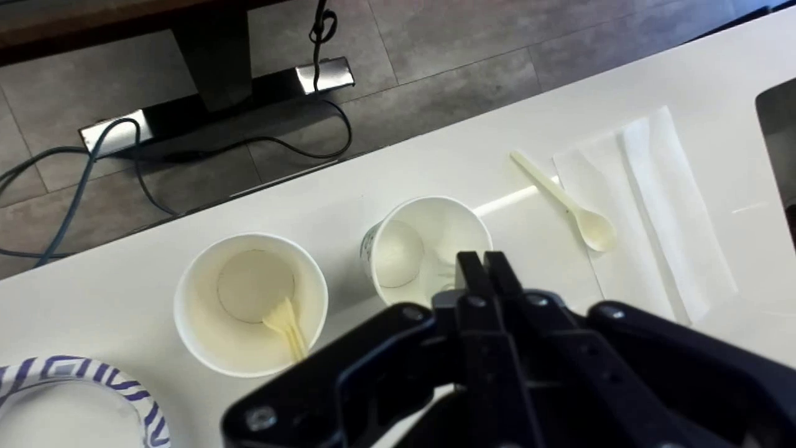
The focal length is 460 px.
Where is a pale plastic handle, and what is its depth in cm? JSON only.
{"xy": [515, 154], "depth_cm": 45.0}
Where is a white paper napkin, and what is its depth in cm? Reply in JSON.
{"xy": [625, 175], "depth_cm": 49.0}
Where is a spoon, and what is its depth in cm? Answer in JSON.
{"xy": [598, 232], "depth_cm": 47.0}
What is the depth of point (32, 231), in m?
1.029
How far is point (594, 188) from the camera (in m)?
0.478
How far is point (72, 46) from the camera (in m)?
0.500
